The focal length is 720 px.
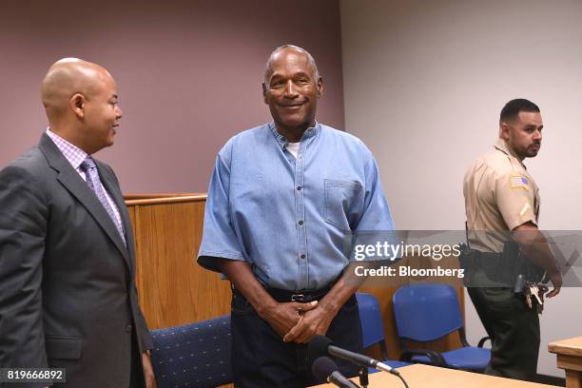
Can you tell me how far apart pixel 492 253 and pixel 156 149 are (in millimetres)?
3426

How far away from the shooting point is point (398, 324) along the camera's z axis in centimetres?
493

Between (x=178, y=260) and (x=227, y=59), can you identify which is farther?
(x=227, y=59)

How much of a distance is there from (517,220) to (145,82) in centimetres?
372

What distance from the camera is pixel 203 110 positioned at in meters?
6.75

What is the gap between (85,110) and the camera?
2283 millimetres

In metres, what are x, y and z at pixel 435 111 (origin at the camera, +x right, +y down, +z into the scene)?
(1.36, -0.78, 6.76)

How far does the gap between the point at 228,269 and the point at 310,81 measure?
715 millimetres

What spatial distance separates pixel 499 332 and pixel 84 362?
2591mm

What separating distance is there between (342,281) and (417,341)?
278cm

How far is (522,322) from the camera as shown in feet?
12.9

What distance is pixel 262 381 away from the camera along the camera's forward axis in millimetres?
2383

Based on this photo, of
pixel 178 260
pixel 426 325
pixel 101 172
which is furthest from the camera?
pixel 426 325

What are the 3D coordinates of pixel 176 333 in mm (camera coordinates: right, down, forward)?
(-431, 523, 2688)

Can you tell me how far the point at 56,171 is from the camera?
218cm

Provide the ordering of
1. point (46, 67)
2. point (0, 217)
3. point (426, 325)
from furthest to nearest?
1. point (46, 67)
2. point (426, 325)
3. point (0, 217)

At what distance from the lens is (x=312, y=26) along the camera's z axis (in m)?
7.57

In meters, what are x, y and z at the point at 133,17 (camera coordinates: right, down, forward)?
(-1.38, -1.55, 6.29)

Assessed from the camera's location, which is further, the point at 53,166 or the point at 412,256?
the point at 412,256

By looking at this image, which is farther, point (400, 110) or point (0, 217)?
point (400, 110)

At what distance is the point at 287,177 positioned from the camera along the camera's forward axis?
2.47m

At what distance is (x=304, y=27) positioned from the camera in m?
7.52

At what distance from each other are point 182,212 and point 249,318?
1750 mm
